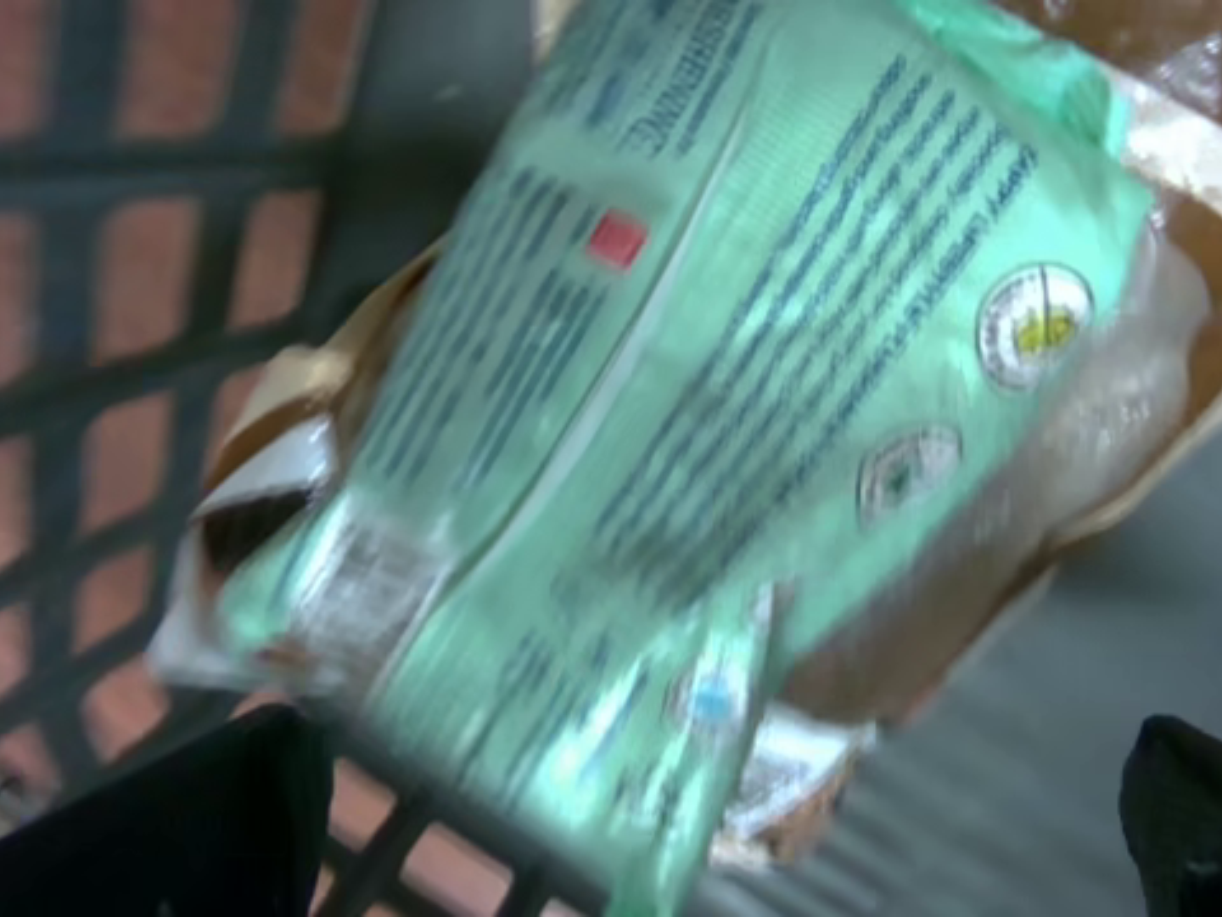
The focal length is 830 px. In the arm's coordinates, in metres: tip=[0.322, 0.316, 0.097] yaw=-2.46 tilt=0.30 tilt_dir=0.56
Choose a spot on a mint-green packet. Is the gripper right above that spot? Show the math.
Mint-green packet: pixel (782, 266)
Going straight down, the gripper lands at: (730, 700)
Error right in the image ≈ 0.003 m
Error up in the image ≈ 0.053 m
Image right, in the arm's axes = (cos(yaw), sin(yaw)) = (cos(-2.46), sin(-2.46)) = (-0.777, -0.630)
Image up, in the arm's axes = (-sin(yaw), cos(yaw)) = (0.630, -0.777)
Move = error right × image right + error up × image up = 0.003 × (-0.777, -0.630) + 0.053 × (0.630, -0.777) = (0.031, -0.043) m
New position = tip + move = (0.322, 0.316) + (0.031, -0.043) = (0.353, 0.273) m
Distance to move = √(0.031² + (-0.043)²) = 0.053 m
Lined up (within 0.02 m)? 0.053 ≥ 0.02, so no
